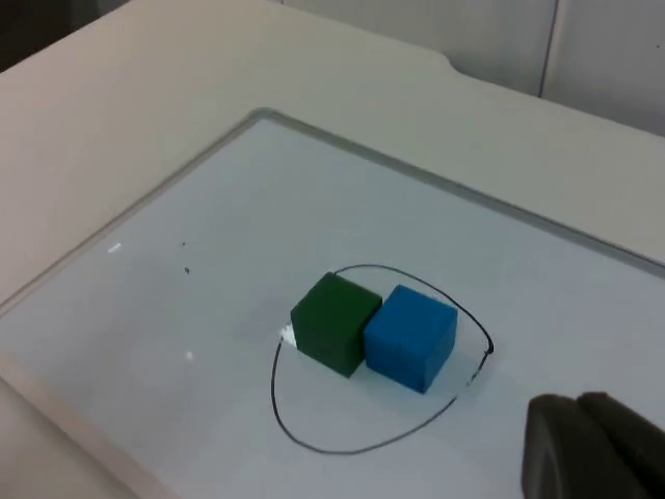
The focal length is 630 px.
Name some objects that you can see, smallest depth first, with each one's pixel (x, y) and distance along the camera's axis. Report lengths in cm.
1. blue cube: [408, 340], 43.4 cm
2. green cube: [329, 322], 45.0 cm

